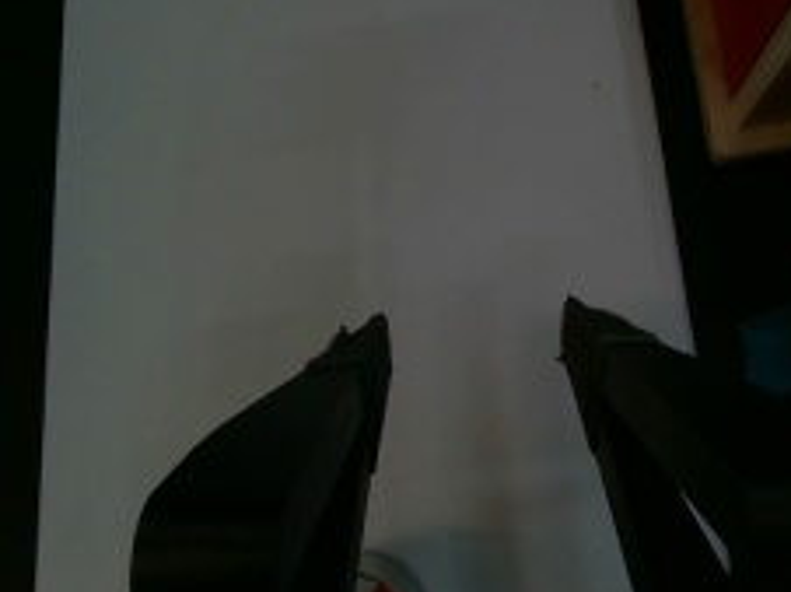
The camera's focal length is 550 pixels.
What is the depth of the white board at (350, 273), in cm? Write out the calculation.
True size ≈ 26.3 cm
Edge pixels: (54, 273), (677, 273)
Size in pixels = 677 - 54 = 623 px
Distance = focal length × true size / size in pixels = 550 × 26.3 / 623 = 23.2 cm
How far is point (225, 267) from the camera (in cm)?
23.1
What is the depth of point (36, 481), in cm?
22.2
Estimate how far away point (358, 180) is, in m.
0.233
